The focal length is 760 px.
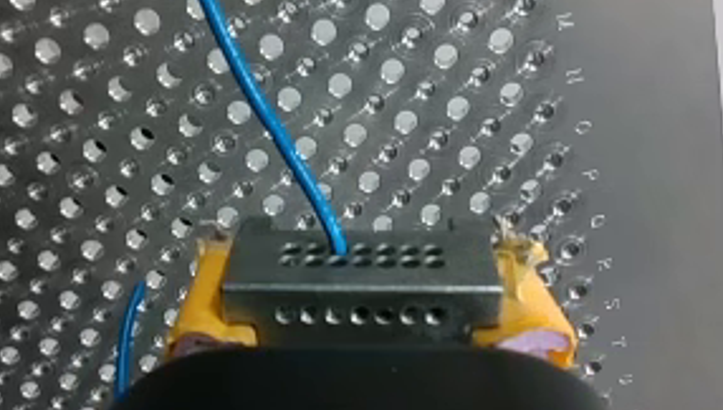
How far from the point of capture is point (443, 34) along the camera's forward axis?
0.998ft

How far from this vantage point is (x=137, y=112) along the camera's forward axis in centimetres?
29.8

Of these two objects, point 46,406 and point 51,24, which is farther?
point 46,406

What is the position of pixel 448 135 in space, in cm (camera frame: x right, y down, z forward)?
(3.7, -2.9, 32.2)

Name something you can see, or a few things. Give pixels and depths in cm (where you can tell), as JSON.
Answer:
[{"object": "blue cable", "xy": [246, 77]}, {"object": "grey connector", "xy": [360, 279], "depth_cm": 11.4}]

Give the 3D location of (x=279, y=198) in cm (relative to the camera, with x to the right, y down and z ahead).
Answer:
(-3.5, -0.3, 32.1)

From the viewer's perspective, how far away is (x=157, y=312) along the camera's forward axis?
334 millimetres

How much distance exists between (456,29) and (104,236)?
0.166 m

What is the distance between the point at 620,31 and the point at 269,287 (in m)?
0.233

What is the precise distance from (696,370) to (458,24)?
8.15 inches

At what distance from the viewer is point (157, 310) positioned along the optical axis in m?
0.333

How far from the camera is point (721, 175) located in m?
0.325

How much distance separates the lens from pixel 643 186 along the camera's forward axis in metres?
0.328

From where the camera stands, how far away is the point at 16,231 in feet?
1.041

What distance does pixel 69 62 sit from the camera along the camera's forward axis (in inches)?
11.36

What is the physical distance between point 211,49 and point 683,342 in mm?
255
